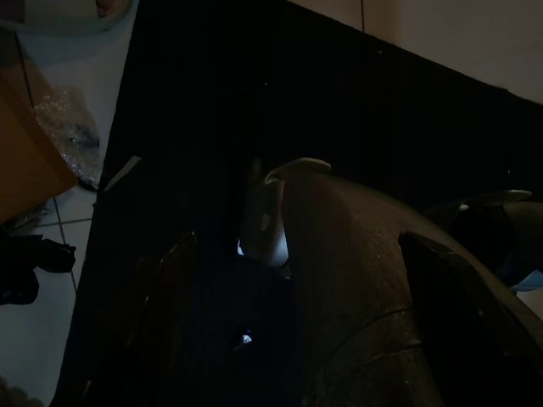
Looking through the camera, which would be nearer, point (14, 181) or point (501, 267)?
point (501, 267)

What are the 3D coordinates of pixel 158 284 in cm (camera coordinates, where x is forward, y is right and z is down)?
(8.0, -2.7, 1.9)

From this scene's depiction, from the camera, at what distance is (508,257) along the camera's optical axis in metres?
0.285

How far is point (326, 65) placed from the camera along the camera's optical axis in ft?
2.143

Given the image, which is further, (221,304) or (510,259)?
(221,304)

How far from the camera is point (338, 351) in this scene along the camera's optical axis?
105mm

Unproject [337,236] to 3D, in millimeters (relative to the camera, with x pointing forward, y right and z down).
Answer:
(160, 31, 15)

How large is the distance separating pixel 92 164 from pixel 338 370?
0.593 metres

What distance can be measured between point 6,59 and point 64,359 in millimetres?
542

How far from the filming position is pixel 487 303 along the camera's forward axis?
0.070 meters

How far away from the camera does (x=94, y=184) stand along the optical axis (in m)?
0.594

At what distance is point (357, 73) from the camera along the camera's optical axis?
0.669 metres

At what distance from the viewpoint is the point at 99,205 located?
606 mm

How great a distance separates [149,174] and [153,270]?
22.51 inches

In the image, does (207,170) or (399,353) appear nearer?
(399,353)

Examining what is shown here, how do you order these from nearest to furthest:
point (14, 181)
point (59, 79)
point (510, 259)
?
point (510, 259)
point (14, 181)
point (59, 79)

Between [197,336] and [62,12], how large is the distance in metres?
0.611

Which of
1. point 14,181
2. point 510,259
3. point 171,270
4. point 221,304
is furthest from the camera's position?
point 221,304

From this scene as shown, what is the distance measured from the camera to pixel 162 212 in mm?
631

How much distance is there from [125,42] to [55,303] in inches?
19.24

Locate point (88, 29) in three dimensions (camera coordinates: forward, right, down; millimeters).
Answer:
(542, -296, -283)

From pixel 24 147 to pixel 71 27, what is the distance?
211 millimetres

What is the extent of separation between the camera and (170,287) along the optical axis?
86 mm
